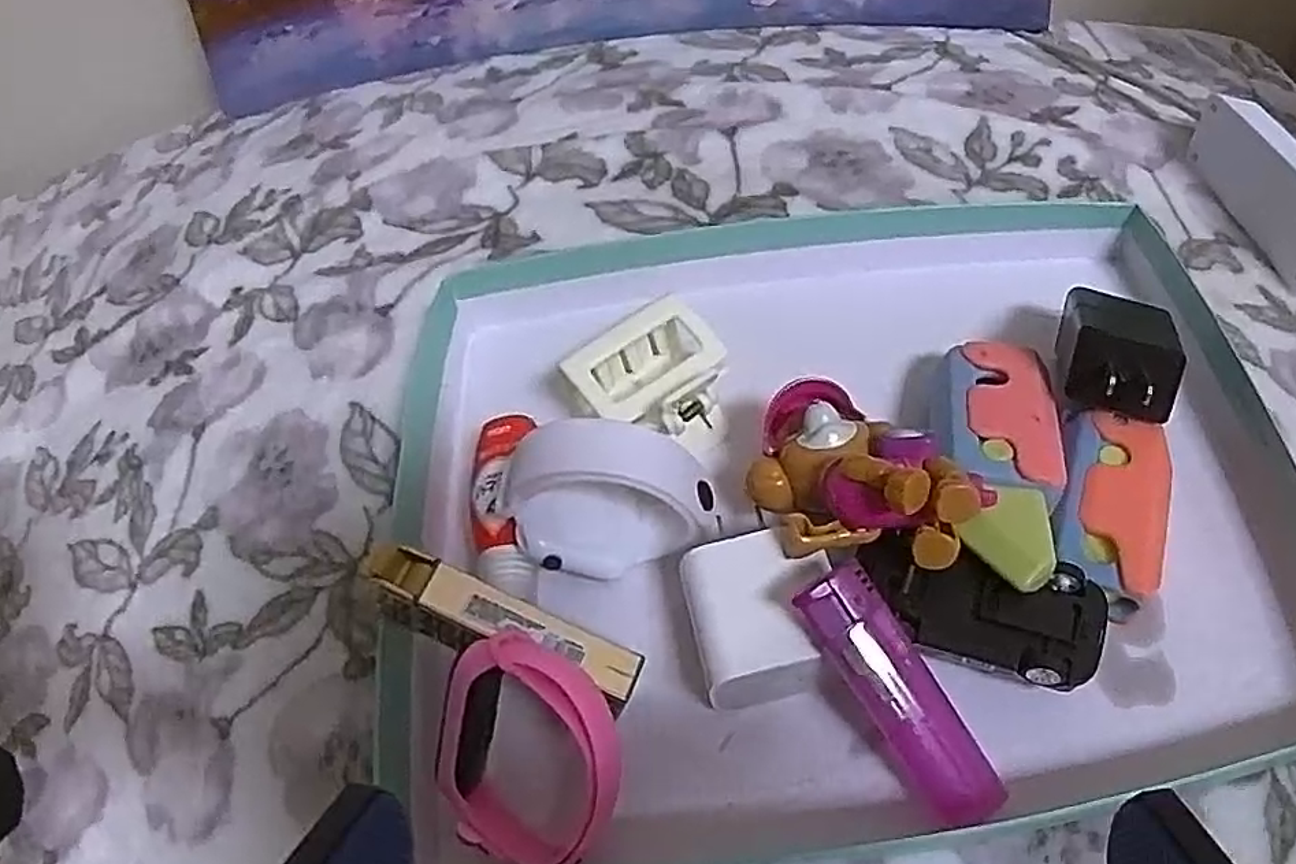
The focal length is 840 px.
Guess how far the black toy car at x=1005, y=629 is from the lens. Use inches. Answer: Close to 8.8 inches.
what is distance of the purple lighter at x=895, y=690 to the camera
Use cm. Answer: Around 21.3 centimetres.
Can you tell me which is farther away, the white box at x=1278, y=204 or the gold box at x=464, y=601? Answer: Looks like the white box.
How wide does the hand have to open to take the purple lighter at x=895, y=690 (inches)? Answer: Probably around 0.8 inches.
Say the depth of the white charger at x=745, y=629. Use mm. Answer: Roughly 226 millimetres from the viewpoint.
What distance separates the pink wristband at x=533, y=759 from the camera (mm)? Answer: About 238 millimetres.
